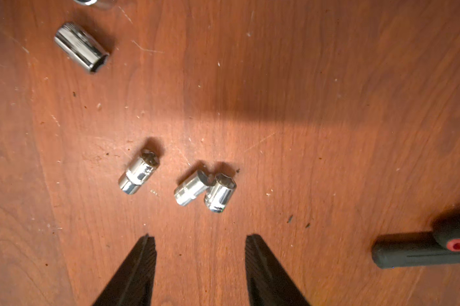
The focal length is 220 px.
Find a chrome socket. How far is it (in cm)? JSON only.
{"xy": [144, 165], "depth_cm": 14.3}
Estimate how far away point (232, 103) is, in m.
0.143
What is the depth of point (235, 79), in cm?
13.8
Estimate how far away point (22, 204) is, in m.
0.180
